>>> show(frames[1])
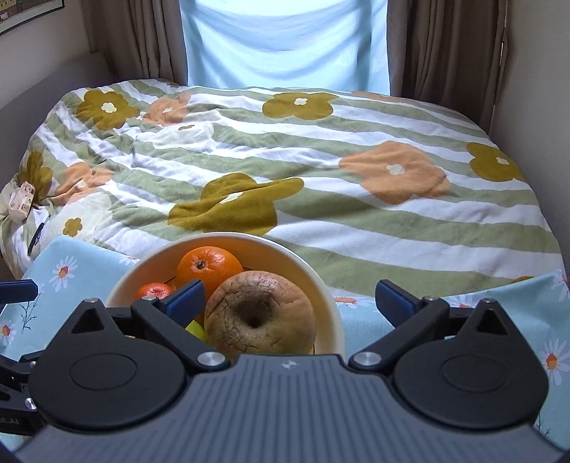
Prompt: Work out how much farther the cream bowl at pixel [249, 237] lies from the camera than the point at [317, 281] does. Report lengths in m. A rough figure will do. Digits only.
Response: 0.03

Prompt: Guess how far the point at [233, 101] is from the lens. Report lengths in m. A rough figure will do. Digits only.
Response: 0.94

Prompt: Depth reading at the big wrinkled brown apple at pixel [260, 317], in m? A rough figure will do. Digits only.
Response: 0.15

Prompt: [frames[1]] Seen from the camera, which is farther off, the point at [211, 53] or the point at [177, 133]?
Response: point at [211, 53]

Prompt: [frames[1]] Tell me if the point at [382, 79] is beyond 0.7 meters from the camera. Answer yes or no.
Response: yes

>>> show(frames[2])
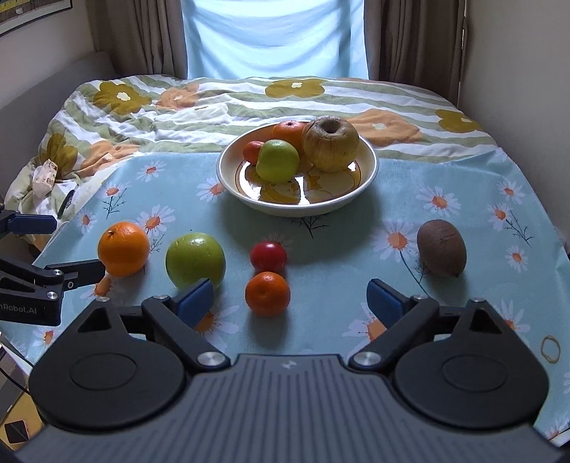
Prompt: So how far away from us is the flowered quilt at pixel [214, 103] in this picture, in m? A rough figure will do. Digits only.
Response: 1.03

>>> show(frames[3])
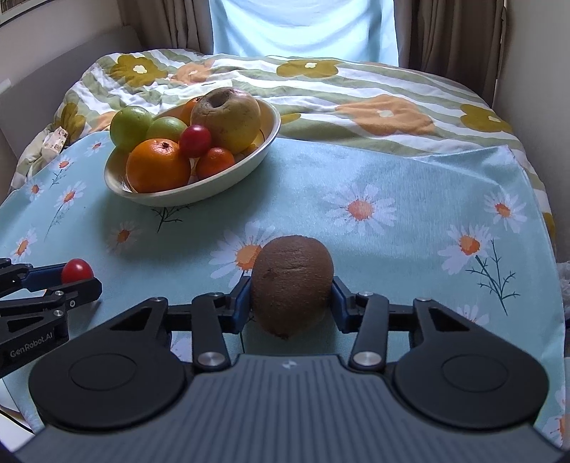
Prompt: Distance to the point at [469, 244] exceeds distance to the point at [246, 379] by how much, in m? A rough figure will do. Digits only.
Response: 0.13

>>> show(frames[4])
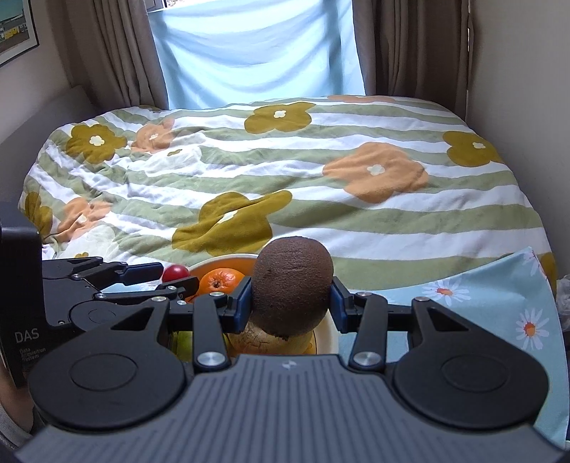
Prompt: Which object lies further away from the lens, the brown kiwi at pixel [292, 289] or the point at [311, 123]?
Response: point at [311, 123]

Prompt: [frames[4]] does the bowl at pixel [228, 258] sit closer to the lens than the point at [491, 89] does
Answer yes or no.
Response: yes

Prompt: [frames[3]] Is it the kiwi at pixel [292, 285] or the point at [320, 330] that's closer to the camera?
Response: kiwi at pixel [292, 285]

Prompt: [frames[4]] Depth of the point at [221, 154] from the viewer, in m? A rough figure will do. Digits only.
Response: 0.85

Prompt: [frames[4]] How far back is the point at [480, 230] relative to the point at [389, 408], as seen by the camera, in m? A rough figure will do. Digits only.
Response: 0.43

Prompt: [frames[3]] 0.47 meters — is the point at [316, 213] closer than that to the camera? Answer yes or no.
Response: yes

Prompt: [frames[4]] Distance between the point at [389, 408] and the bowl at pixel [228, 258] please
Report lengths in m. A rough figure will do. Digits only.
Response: 0.26

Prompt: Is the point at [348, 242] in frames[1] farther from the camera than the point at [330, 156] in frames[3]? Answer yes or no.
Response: yes

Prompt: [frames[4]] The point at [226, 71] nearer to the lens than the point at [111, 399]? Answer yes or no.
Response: no

